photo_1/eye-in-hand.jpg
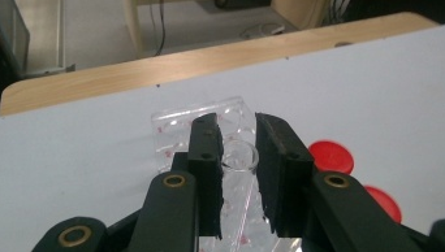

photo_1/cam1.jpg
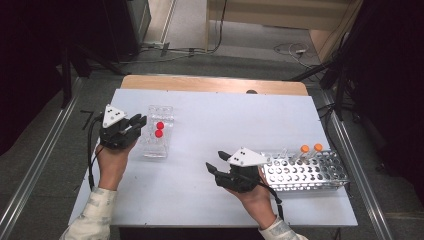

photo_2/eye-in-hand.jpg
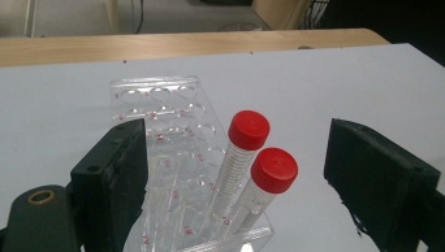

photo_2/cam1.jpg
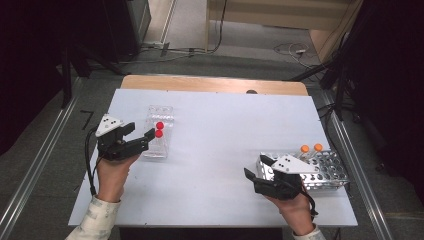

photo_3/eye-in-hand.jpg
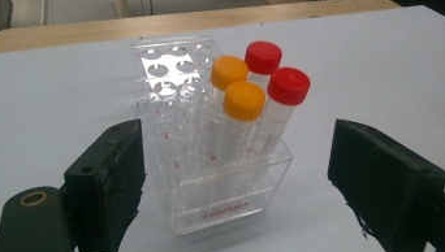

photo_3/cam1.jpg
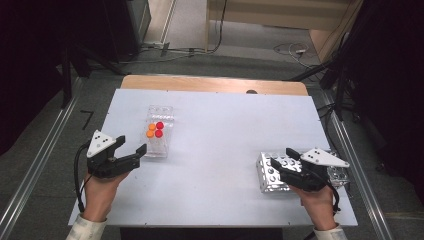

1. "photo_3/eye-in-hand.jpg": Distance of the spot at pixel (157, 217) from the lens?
21.7 cm
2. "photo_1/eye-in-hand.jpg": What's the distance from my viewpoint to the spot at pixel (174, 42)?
180.8 cm
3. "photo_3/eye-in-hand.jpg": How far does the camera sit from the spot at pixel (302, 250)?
21.6 cm
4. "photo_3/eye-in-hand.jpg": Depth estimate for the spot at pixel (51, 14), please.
173.8 cm
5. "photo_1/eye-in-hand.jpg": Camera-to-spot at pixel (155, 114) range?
22.3 cm
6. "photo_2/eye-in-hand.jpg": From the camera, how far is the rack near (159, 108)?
22.6 cm
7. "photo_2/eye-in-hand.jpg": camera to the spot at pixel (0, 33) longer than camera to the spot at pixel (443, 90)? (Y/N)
Y
